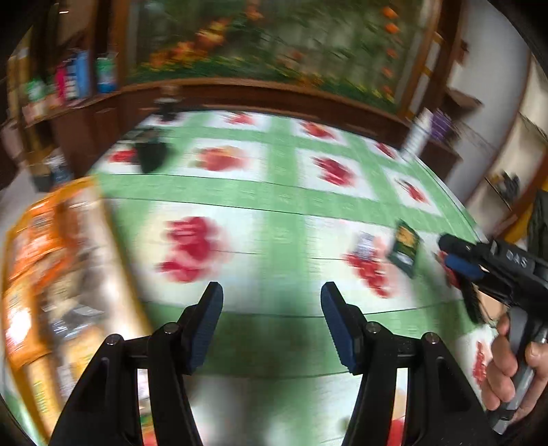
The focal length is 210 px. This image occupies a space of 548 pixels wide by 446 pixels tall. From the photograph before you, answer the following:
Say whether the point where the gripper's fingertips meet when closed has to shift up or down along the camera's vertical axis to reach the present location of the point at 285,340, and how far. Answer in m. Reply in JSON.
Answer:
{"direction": "down", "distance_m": 0.063}

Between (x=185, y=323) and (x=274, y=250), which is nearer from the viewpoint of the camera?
(x=185, y=323)

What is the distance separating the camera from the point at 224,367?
14.5cm

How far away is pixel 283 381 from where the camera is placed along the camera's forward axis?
144 mm

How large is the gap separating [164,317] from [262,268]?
0.110 meters

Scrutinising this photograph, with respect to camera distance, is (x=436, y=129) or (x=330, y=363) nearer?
(x=330, y=363)

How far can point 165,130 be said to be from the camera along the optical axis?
0.391m

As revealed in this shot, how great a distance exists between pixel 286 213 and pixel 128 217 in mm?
210

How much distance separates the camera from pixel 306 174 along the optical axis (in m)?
0.344

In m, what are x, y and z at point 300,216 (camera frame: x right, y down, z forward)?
(0.037, -0.019, 0.274)

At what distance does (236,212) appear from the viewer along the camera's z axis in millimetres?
260

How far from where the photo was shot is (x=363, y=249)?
25.2 centimetres

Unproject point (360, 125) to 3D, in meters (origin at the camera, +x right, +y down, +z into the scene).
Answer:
(0.555, -0.659, 1.125)

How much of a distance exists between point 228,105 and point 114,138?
797 millimetres

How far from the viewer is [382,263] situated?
0.798ft

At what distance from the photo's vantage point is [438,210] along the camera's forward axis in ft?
1.207

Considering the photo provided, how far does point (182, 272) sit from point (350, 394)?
203 millimetres

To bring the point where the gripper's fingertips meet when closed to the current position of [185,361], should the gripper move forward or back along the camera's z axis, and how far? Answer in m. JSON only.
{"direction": "back", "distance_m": 0.074}

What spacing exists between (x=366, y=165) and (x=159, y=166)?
409 mm

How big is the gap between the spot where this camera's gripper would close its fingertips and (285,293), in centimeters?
7.6

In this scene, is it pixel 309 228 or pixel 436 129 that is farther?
pixel 436 129

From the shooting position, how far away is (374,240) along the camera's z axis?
0.879 ft

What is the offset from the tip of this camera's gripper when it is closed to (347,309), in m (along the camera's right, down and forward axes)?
(0.033, 0.000, -0.047)

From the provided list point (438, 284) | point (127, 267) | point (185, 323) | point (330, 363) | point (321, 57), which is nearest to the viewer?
point (185, 323)

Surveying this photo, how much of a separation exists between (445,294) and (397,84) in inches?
54.53

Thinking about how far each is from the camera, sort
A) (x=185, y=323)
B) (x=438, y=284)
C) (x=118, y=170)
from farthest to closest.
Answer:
(x=118, y=170) → (x=438, y=284) → (x=185, y=323)

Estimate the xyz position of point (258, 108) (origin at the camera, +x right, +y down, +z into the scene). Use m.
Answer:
(-0.076, -0.681, 1.040)
